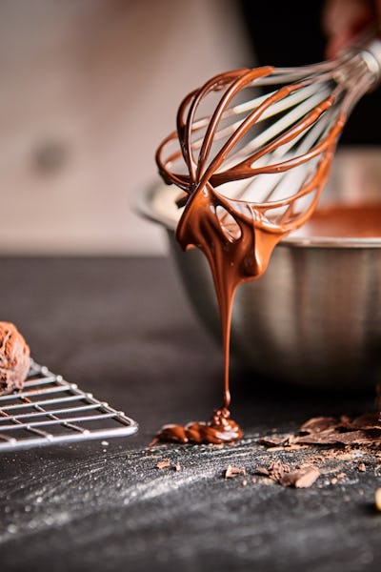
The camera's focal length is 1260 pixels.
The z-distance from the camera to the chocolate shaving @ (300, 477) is 54.7 cm.
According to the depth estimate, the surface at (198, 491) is 54.2 cm from the camera.
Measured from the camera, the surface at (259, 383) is 68.1 cm away.
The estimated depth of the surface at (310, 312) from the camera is 61.8 cm.
